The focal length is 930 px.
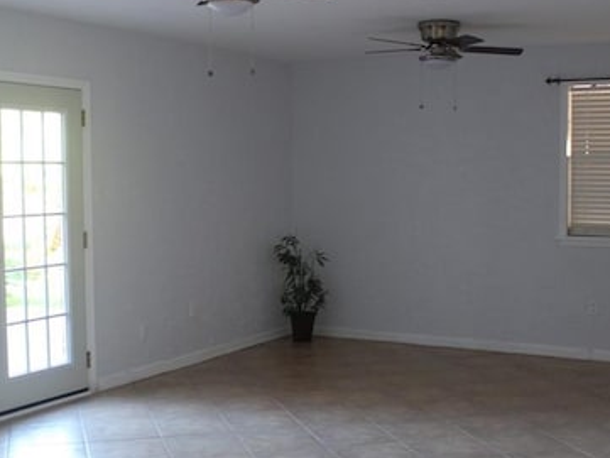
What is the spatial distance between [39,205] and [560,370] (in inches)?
153

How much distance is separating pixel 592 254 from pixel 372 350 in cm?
190

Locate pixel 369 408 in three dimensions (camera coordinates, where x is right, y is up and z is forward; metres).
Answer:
(0.40, -1.12, 5.83)

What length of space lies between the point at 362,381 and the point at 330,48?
264 centimetres

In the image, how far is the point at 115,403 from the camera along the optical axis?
19.4ft

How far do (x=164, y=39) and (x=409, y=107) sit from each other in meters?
2.25

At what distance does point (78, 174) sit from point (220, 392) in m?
1.72

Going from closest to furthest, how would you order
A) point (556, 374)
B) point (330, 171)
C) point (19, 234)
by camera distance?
point (19, 234), point (556, 374), point (330, 171)

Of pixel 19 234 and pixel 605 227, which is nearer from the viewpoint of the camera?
pixel 19 234

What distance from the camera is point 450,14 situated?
5.81m

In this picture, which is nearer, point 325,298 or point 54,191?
point 54,191

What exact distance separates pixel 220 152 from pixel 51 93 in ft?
6.27

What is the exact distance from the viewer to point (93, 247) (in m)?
6.17

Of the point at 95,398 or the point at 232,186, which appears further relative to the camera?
the point at 232,186

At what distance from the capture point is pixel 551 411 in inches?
226

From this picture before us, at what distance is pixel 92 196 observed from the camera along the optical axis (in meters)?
6.15

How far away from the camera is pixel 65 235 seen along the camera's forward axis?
5972 mm

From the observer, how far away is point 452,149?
7.77 metres

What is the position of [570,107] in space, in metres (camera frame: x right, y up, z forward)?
(2.07, 0.95, 7.35)

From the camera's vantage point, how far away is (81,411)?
571 centimetres

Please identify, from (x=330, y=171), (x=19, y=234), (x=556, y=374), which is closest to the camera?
(x=19, y=234)

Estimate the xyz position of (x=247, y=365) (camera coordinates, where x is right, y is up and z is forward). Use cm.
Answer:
(-44, -104, 705)

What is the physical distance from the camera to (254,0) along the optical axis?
4126mm
